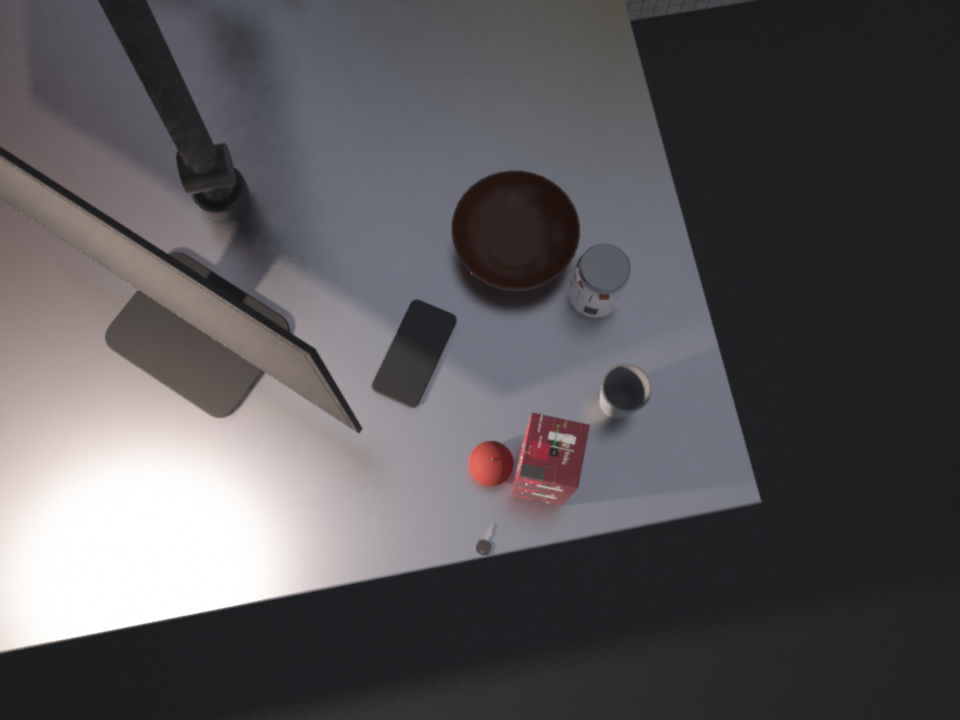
Question: What's the depth of the box at column 550, row 459 in this frame?
Answer: 40.7 in.

Question: Hey, which is nearer the camera, the monitor at column 185, row 295 or the jar at column 599, row 280?
Answer: The monitor.

Question: Identify whichever of pixel column 56, row 232 and the bowl at column 515, row 230 lies farther from the camera.
Answer: The bowl at column 515, row 230.

Question: Give the depth of pixel column 366, row 52 relative to the camera.
Answer: 54.8 in.

Question: Which one is more distant from the lens: pixel column 554, row 111 or pixel column 2, row 151?
Answer: Pixel column 554, row 111.

